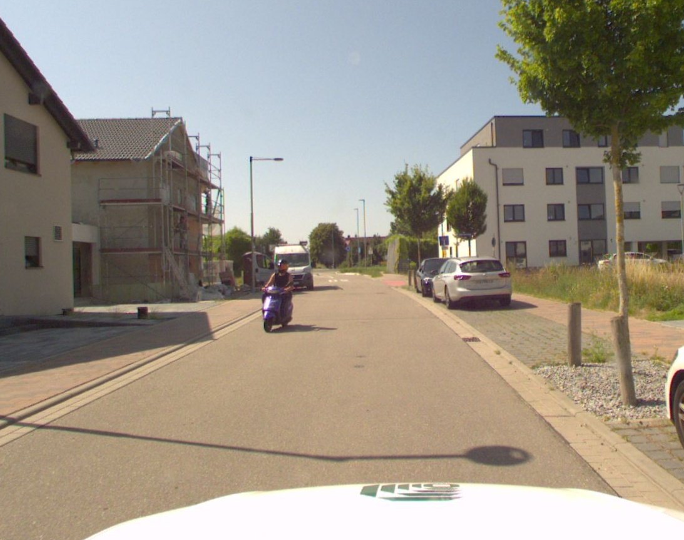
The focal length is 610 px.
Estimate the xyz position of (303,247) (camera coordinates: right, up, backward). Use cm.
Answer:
(-184, 123, -3308)

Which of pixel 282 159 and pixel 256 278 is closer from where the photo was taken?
pixel 282 159

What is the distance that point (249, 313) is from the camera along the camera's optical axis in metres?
18.0

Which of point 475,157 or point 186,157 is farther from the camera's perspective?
point 475,157

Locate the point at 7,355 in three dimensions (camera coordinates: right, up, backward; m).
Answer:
(-5.45, -1.38, -10.74)

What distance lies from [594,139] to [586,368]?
279 cm

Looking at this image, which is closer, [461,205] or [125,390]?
[125,390]

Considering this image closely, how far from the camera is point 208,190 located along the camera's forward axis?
1455 inches

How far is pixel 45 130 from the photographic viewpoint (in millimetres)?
18577

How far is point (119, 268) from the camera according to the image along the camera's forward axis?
87.0 ft

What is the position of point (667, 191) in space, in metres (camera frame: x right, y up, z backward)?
(26.40, 6.19, -46.27)

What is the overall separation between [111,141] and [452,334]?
21942 mm

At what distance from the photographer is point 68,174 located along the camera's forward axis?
64.8 feet

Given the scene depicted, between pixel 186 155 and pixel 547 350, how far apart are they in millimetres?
23476

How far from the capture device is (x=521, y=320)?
535 inches

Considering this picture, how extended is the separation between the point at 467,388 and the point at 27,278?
14448 mm

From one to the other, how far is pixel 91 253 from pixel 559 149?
3499cm

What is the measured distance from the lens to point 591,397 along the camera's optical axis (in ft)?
20.2

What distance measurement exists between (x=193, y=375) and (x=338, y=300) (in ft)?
47.5

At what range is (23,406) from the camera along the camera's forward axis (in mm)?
6705

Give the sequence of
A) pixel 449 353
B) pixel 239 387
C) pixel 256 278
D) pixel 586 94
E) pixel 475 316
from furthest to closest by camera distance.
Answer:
1. pixel 256 278
2. pixel 475 316
3. pixel 449 353
4. pixel 239 387
5. pixel 586 94

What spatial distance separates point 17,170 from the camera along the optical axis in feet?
57.2

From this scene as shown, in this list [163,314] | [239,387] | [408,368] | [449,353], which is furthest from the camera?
[163,314]
